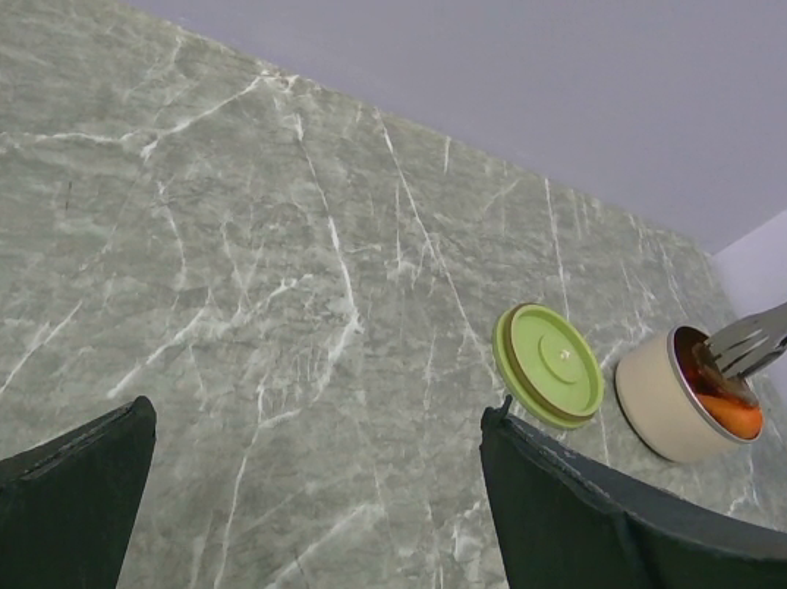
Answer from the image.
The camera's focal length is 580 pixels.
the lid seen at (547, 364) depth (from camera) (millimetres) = 476
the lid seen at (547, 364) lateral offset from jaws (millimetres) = right by 177
